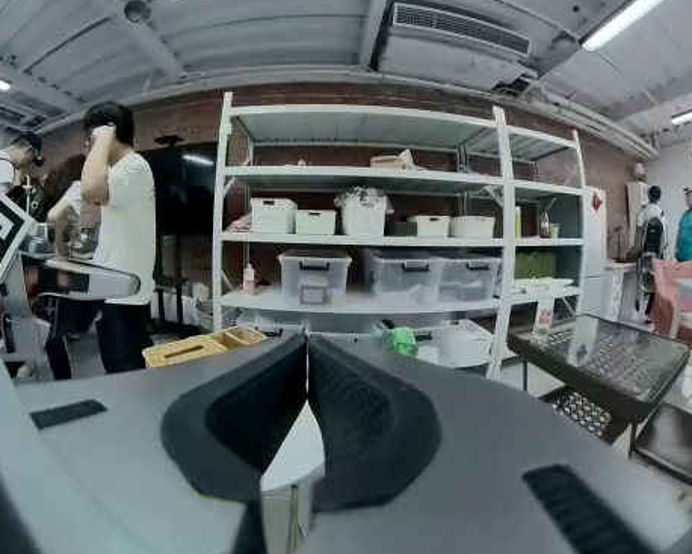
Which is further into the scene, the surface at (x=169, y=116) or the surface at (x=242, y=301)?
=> The surface at (x=169, y=116)
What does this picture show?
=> It shows a wide-angle view past a dark gripper towards storage shelves in a busy room with people at either side.
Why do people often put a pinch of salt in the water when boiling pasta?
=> It seasons the pasta as it cooks, giving it more flavour.
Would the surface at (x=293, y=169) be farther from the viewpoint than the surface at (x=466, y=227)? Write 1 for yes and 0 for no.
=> 0
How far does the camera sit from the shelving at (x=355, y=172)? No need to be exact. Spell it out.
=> One hundred twenty-three centimetres
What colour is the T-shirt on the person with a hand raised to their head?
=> White
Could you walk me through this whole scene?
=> This is an indoor room with exposed brick walls, where a large white shelving unit holds baskets and clear plastic bins. A dark gripper fills the foreground, with a glass-topped table to the right. A few people are standing at the left and right sides of the room.
